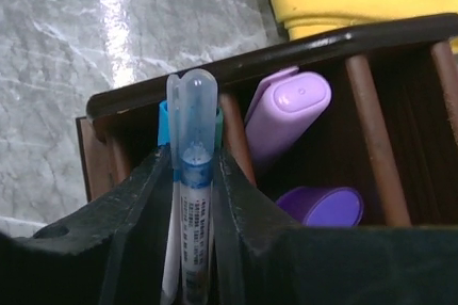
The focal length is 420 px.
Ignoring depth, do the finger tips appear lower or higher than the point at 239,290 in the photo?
higher

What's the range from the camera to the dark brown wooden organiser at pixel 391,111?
approx. 16.3 cm

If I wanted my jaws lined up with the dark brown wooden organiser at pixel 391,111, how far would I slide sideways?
7.8 cm to the right

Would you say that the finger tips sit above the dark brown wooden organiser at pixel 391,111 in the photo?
no

